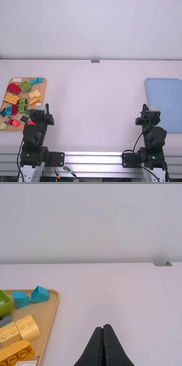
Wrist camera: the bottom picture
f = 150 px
Ignoring sideways offset, the tan tray at (x=45, y=317) is ahead of the fingertips along the gripper's axis by 20cm.
Relative to the end effector, the tan tray at (x=45, y=317) falls on the left.
The side-to-side move that centers the gripper on the yellow blocks at (x=28, y=329) is 15cm left.
